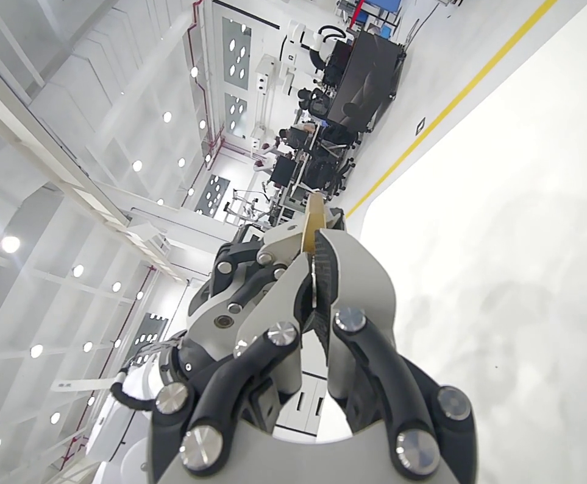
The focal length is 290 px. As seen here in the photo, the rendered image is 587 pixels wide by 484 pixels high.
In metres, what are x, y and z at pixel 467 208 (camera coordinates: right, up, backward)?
(0.175, 0.035, -0.285)

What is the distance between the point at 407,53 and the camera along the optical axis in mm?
3422

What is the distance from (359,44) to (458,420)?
13.466 feet

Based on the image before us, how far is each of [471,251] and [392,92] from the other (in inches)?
148.39

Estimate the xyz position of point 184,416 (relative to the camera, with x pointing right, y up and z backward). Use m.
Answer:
(-0.026, -0.041, -0.067)

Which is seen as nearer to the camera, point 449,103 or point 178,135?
point 449,103

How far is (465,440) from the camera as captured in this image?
0.062 m

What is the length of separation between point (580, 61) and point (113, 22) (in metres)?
5.136

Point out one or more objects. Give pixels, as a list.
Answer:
- key (314,221)

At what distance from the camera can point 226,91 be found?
21.870 ft

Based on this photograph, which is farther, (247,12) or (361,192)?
(247,12)

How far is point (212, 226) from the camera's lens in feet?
17.177

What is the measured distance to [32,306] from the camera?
376.9 cm

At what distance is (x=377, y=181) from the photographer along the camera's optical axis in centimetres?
290.5

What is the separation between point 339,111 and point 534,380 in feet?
13.364

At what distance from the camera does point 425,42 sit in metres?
2.908

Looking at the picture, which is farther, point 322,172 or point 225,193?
point 225,193

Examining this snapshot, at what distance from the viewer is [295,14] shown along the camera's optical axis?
5557 millimetres
